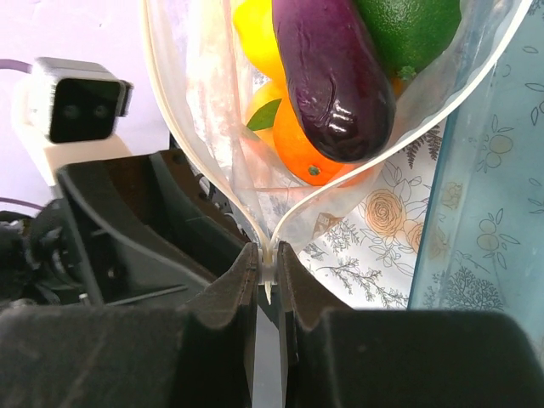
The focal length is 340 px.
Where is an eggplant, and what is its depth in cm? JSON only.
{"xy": [338, 85], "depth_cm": 13.9}
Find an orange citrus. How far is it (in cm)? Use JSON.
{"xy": [301, 157], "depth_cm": 20.1}
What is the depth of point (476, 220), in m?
0.214
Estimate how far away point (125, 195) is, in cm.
19.0
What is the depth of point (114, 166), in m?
0.192
